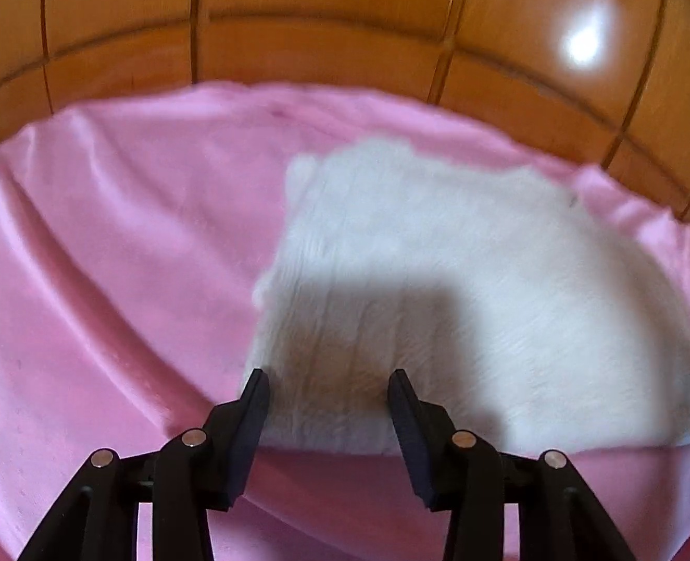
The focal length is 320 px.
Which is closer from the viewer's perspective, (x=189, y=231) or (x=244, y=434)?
(x=244, y=434)

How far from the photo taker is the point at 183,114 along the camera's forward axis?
0.334 meters

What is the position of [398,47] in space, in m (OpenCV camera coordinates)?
(0.087, -0.352, 0.385)

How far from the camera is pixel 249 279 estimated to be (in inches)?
7.32

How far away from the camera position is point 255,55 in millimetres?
397

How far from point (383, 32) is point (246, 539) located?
21.78 inches

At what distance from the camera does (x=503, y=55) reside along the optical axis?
0.364 metres

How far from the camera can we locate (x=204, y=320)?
6.36 inches

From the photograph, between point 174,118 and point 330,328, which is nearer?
point 330,328

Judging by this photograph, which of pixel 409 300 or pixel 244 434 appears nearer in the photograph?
pixel 244 434

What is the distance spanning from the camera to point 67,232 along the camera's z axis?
0.181 metres

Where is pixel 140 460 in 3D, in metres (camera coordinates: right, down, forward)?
(-0.055, 0.048, 0.063)

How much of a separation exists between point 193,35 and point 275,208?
41.0 centimetres

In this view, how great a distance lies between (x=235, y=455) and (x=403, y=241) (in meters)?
0.140

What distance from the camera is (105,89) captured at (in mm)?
388

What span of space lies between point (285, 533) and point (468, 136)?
488mm

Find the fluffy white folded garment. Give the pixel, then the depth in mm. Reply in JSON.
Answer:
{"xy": [430, 275], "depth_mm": 166}

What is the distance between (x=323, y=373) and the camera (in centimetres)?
12.5
